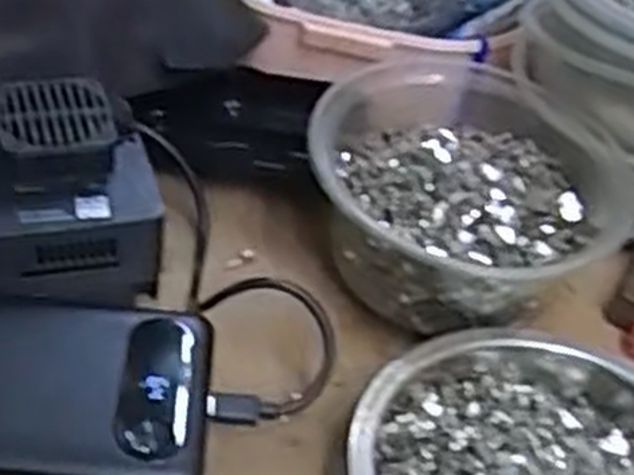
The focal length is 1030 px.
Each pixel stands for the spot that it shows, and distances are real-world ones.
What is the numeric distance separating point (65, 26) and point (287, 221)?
0.385ft

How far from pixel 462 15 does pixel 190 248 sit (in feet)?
0.563

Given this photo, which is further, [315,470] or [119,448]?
[315,470]

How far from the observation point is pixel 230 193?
0.431m

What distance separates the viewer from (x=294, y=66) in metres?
0.453

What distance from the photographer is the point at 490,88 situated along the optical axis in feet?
1.393

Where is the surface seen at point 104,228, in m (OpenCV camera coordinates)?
(-0.074, -0.003, 0.352)

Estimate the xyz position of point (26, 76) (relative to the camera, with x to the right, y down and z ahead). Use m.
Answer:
(-0.109, -0.060, 0.381)

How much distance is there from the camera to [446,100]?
429 mm

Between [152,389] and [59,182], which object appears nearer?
[152,389]

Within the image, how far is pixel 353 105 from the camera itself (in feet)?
1.365

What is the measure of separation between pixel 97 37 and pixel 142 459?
0.558 ft

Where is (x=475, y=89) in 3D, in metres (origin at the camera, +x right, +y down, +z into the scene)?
(0.064, -0.060, 0.424)

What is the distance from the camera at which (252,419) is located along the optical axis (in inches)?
13.25

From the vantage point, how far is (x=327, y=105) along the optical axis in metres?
0.397

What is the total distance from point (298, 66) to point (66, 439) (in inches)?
8.31

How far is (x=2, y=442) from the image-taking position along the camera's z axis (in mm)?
302

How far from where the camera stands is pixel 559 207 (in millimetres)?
393

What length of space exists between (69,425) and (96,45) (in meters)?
0.155
